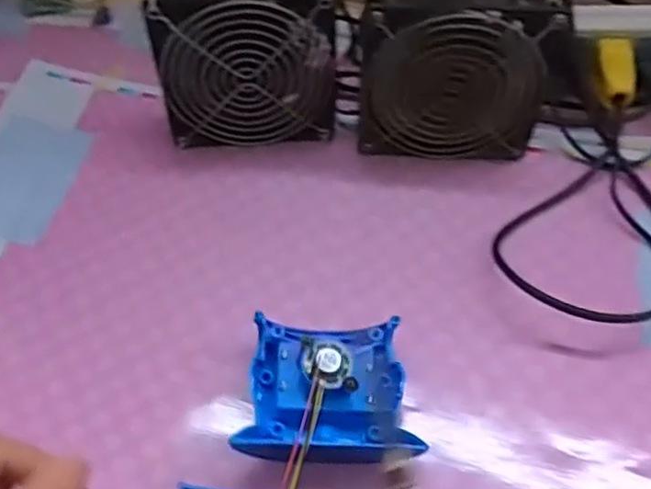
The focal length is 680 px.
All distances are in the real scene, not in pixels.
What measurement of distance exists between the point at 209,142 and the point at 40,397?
222 millimetres

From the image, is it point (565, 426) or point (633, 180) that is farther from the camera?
point (633, 180)

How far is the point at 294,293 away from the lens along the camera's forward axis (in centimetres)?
43.3

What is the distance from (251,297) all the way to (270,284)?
0.02 metres

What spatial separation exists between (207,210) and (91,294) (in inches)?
3.88

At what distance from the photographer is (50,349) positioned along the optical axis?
1.305 ft

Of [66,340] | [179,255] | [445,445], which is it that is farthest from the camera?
[179,255]

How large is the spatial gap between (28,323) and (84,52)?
0.28 metres

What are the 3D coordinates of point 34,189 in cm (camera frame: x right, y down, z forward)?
(-21.4, -4.0, 48.8)

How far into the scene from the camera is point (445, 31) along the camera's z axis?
1.424ft

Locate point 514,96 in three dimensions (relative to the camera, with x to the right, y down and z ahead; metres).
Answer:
(0.124, -0.096, 0.465)

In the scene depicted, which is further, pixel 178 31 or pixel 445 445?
pixel 178 31

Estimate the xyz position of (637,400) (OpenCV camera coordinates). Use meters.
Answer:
(0.174, 0.088, 0.385)

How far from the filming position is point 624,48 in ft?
1.67

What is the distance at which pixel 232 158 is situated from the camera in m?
0.51

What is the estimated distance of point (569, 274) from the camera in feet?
1.42

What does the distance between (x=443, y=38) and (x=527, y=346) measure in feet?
0.64

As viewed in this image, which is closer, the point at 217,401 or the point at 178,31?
the point at 217,401

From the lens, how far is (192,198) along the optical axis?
1.568 ft

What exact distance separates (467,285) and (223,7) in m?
0.23

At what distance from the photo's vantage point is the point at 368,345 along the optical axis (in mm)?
371

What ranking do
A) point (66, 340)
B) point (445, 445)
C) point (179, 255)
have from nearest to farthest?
point (445, 445)
point (66, 340)
point (179, 255)

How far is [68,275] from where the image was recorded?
16.90 inches
